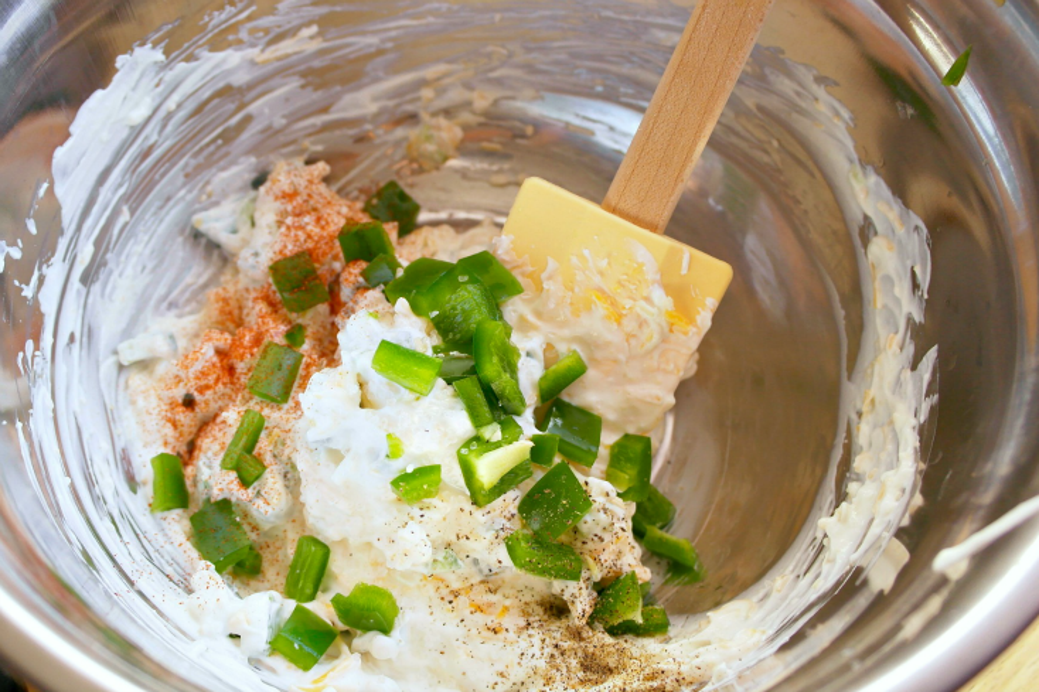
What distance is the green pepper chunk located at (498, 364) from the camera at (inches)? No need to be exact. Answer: about 9 in
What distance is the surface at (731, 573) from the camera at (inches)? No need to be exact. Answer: about 10 in
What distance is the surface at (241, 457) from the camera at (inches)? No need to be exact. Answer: about 9 in
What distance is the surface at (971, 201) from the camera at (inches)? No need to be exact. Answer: about 8 in
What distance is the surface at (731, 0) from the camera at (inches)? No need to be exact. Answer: about 8 in
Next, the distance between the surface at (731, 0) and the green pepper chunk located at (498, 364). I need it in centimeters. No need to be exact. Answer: about 10 cm
